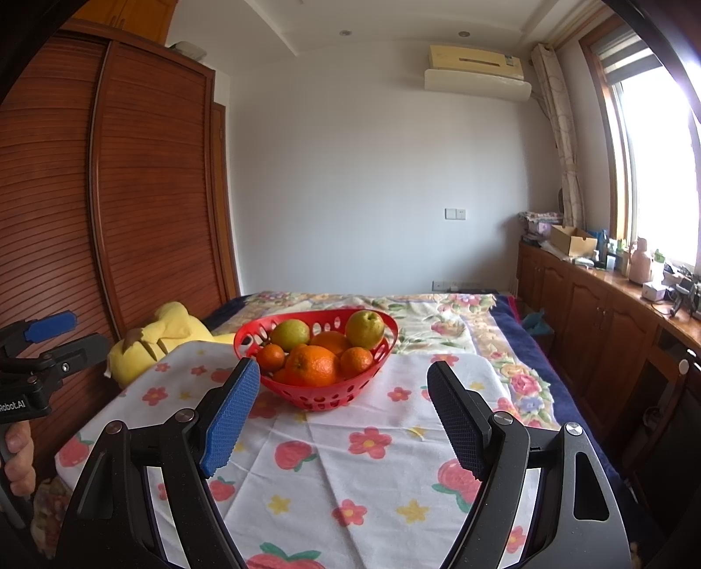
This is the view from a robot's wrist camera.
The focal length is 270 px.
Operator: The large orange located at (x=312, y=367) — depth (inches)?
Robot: 12.5 in.
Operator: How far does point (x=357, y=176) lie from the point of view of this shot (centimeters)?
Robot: 199.5 cm.
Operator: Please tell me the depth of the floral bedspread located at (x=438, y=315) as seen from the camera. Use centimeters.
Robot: 124.9 cm.
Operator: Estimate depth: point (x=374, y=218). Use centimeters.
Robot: 208.6 cm.
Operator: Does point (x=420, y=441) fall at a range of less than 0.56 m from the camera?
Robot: Yes.
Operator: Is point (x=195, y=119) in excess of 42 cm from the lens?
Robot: Yes.
